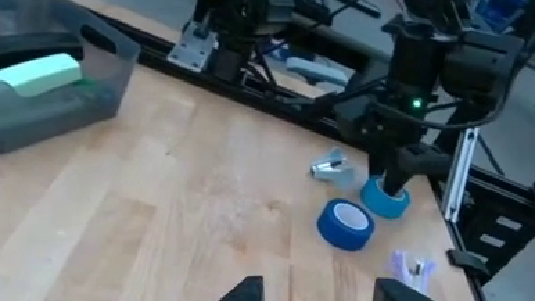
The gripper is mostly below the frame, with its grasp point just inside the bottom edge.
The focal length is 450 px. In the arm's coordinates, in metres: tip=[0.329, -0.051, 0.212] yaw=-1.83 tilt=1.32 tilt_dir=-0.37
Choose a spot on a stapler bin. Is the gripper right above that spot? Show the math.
Stapler bin: pixel (2, 97)
Spot straight below the gripper: below the picture
Offset right in the picture ≈ -0.196 m
Offset up in the picture ≈ 0.279 m
Picture right, in the arm's axes = (cos(yaw), sin(yaw)) = (cos(-1.83), sin(-1.83)) = (-0.256, -0.967)
Picture up, in the arm's axes = (-sin(yaw), cos(yaw)) = (0.967, -0.256)
Move = offset right × picture right + offset up × picture up = -0.196 × (-0.256, -0.967) + 0.279 × (0.967, -0.256) = (0.320, 0.118) m
New position = tip + move = (0.329, -0.051) + (0.320, 0.118) = (0.649, 0.067) m
Distance to move = √(0.320² + 0.118²) = 0.341 m
Lined up (within 0.02 m)? 0.341 ≥ 0.02, so no
